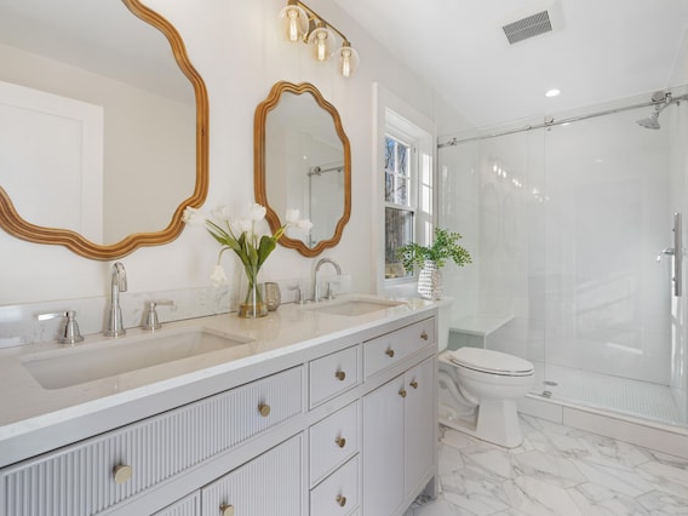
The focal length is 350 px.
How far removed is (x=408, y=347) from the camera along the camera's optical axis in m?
1.46

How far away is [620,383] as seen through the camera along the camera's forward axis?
2.98 m

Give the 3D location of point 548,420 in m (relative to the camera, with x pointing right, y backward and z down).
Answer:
(1.45, -2.57, 1.16)

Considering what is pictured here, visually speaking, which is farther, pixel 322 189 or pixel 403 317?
pixel 322 189

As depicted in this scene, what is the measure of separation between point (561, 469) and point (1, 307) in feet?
8.34

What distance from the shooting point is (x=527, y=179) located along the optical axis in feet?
10.1

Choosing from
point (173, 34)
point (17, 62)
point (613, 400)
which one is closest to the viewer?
point (17, 62)

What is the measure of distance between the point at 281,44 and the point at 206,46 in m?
0.43

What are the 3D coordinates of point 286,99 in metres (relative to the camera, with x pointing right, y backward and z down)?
(-0.27, -1.63, -0.73)

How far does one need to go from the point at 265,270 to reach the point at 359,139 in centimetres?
104

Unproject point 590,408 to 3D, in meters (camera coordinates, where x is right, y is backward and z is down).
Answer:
(1.65, -2.44, 1.01)

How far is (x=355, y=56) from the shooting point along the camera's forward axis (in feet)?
6.07

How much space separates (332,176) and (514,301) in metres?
2.18

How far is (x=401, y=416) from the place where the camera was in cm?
142

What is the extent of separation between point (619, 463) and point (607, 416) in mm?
364

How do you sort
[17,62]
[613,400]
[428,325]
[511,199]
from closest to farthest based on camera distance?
[17,62], [428,325], [613,400], [511,199]

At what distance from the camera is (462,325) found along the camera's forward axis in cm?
299

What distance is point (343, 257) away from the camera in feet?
6.53

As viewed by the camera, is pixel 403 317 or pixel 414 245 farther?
pixel 414 245

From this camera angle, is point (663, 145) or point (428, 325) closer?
point (428, 325)

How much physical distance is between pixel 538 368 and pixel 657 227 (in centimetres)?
146

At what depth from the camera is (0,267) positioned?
0.85 metres

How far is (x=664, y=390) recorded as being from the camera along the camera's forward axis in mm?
2820
